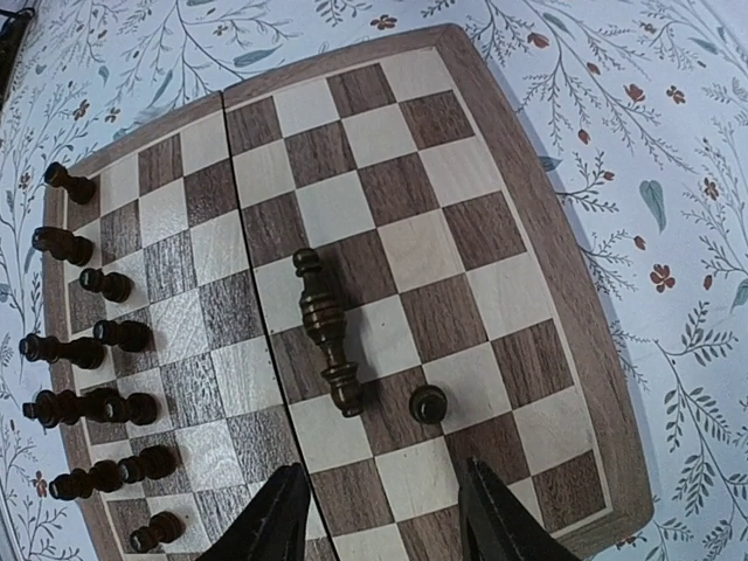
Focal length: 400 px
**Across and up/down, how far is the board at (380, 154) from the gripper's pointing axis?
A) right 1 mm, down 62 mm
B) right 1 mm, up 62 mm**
B)

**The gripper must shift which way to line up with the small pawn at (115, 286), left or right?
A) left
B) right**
A)

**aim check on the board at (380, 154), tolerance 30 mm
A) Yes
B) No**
B)

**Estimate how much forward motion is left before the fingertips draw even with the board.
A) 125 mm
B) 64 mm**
A)

